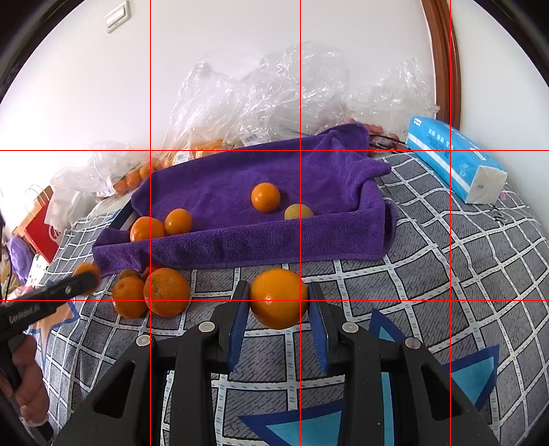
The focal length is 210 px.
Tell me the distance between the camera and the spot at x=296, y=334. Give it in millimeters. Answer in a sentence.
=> The estimated depth of the spot at x=296, y=334 from the camera is 128 millimetres.
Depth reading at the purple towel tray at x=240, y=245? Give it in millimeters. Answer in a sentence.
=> The picture puts the purple towel tray at x=240, y=245 at a depth of 169 millimetres.
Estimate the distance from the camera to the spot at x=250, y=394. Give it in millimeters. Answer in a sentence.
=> The camera is separated from the spot at x=250, y=394 by 99 millimetres.
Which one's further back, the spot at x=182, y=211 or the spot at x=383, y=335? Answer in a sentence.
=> Of the spot at x=182, y=211 and the spot at x=383, y=335, the one farther from the camera is the spot at x=182, y=211.
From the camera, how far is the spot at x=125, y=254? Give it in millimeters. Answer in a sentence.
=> The spot at x=125, y=254 appears at a camera distance of 183 millimetres.
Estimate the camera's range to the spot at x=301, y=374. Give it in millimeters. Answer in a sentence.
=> Seen from the camera, the spot at x=301, y=374 lies at a depth of 107 millimetres.
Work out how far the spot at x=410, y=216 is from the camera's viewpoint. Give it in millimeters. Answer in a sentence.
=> Measured from the camera, the spot at x=410, y=216 is 181 millimetres away.
